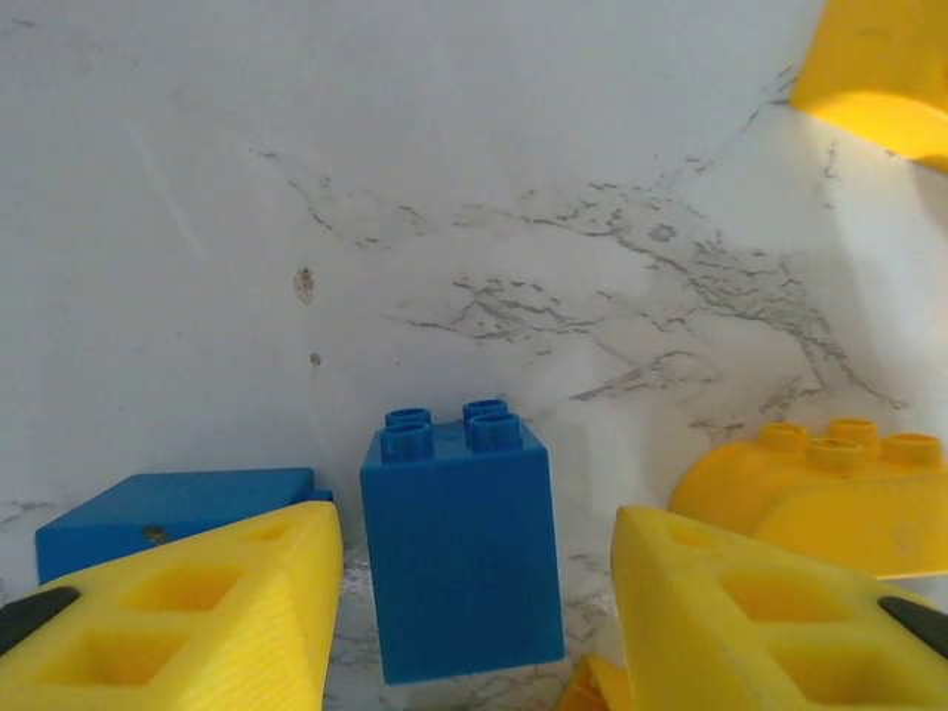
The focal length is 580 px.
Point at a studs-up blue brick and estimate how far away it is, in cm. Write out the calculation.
Pixel: (455, 495)
Edges: (448, 424), (478, 672)
Apparent span = √((478 - 448)² + (672 - 424)²) = 250 px
Real span ≈ 4.5 cm
Depth = focal length × real span / apparent span = 580 × 4.5 / 250 = 10.4 cm
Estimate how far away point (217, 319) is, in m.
0.122
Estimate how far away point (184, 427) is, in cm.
12.3
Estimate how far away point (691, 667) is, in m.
0.064
